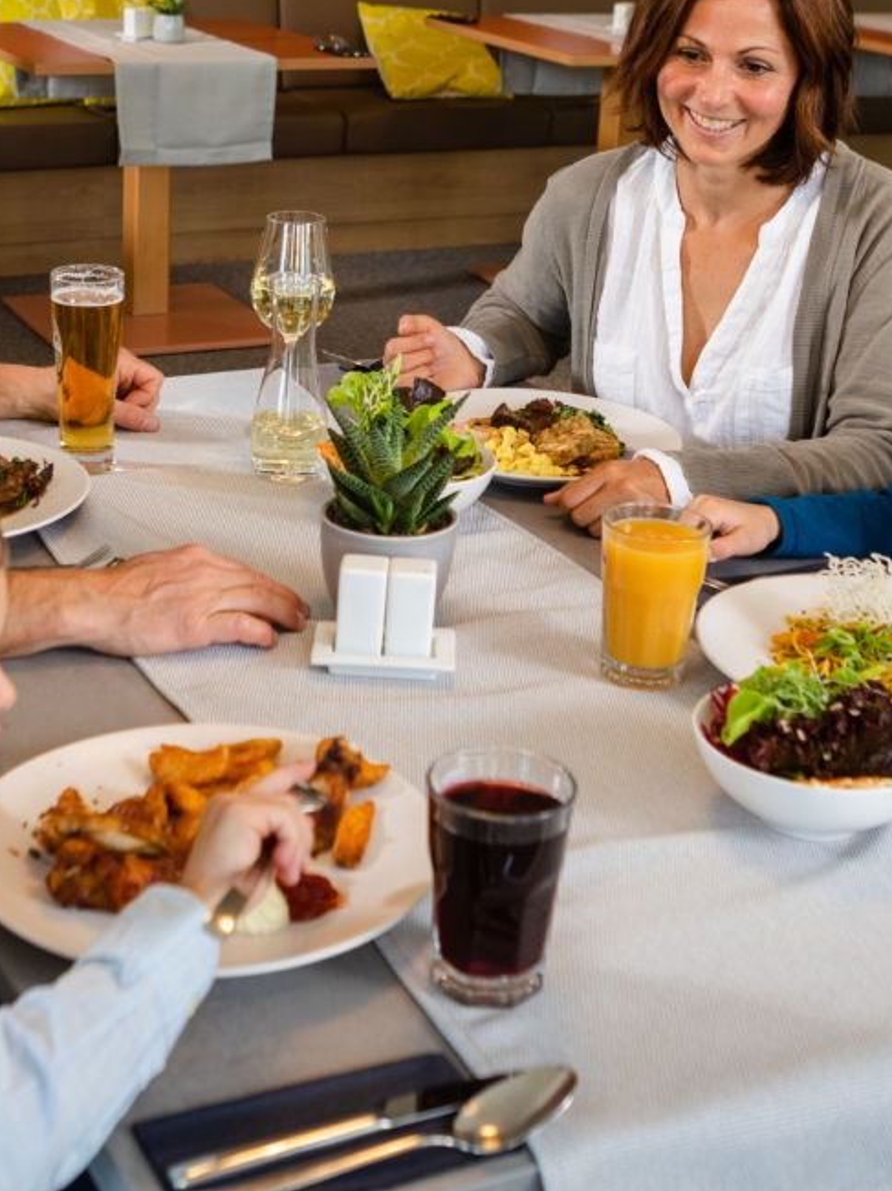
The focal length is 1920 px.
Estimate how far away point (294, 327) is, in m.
1.921
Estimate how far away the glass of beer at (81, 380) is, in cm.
184.5
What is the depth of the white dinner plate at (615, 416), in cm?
204.7
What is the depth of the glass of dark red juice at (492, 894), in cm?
104.0
